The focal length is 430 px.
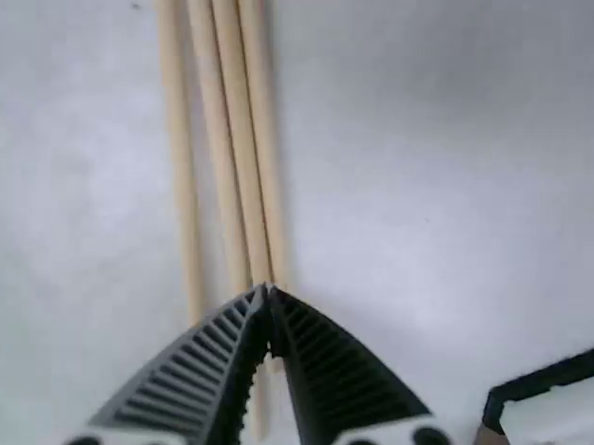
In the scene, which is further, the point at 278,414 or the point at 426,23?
the point at 278,414

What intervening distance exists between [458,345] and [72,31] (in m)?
0.143

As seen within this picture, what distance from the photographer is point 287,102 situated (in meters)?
0.110

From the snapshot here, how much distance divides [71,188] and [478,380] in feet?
0.466

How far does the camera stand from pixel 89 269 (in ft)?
0.433

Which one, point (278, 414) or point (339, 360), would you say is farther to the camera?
point (278, 414)

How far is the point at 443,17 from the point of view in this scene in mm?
102

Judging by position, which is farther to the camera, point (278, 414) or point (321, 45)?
point (278, 414)

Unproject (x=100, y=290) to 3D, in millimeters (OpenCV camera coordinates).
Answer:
(-62, 22, 135)

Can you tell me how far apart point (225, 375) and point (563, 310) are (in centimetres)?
10.6

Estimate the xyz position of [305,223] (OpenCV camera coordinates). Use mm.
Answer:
(2, 0, 125)

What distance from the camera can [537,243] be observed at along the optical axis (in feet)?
0.416

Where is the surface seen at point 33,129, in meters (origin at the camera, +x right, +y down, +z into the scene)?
(-0.070, -0.025, 0.114)

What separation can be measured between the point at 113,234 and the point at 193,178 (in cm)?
3.1

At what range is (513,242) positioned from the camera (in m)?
0.127

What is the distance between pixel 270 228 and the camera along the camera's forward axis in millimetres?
125

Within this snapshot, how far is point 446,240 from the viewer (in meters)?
0.127

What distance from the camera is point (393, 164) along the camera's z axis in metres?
0.117

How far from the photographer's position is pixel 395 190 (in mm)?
120

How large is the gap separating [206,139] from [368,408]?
0.249 ft

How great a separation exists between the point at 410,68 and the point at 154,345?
116mm
